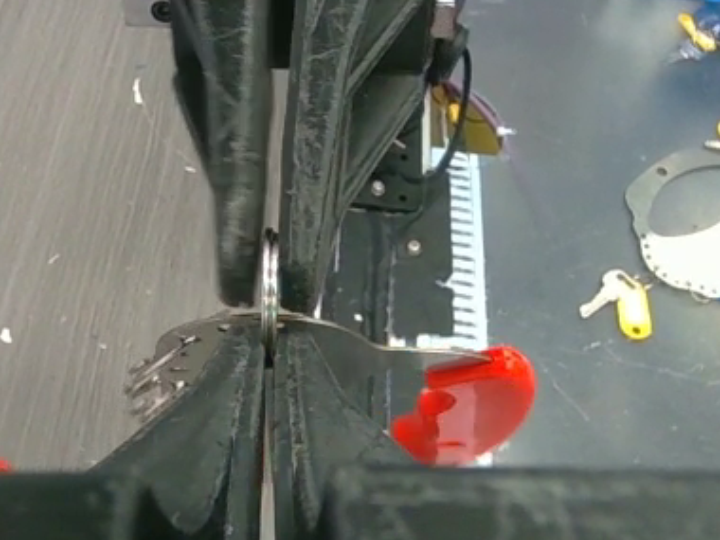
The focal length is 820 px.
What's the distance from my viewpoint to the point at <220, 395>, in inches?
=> Roughly 4.1 in from the viewpoint.
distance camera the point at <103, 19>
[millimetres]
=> That's 681 mm.
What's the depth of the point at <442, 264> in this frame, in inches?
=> Its depth is about 24.0 in.
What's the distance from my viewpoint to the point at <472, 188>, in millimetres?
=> Somewhere near 655 mm.
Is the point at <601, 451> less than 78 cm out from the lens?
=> Yes.
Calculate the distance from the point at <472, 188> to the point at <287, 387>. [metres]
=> Just about 0.561 m.
